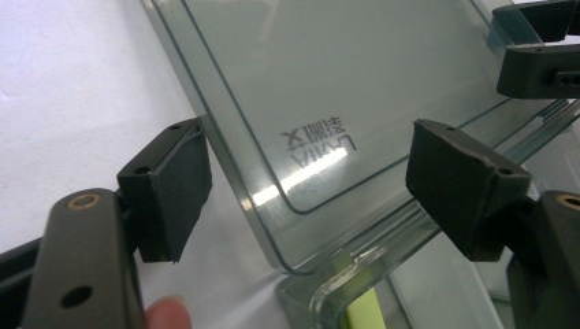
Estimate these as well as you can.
camera depth of the surface at (95,140): 0.090 metres
point-to-point distance the surface at (118,74)–the surface at (307,230): 0.082 metres
3D dist the surface at (95,140) to the surface at (360,59): 0.115 metres
